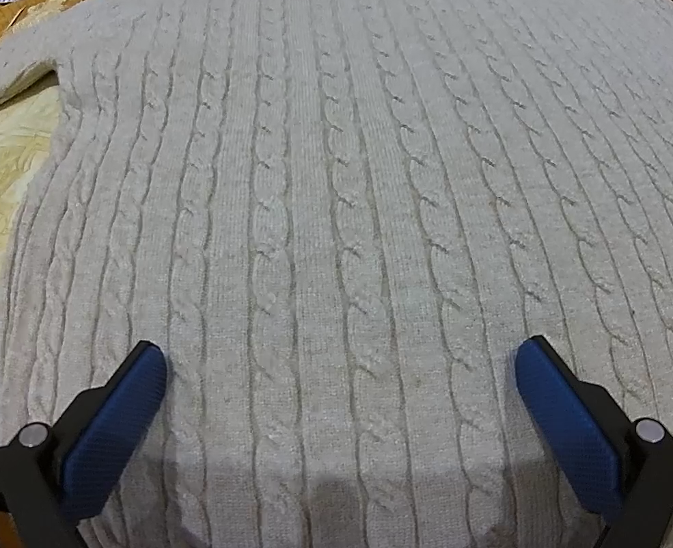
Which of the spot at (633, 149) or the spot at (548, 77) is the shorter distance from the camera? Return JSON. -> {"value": "spot at (633, 149)"}
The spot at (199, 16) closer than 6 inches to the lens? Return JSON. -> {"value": false}
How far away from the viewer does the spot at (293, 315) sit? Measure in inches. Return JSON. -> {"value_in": 4.7}
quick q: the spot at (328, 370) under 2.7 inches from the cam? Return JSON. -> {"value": false}
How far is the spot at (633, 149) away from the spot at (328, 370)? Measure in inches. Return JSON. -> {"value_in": 6.4}
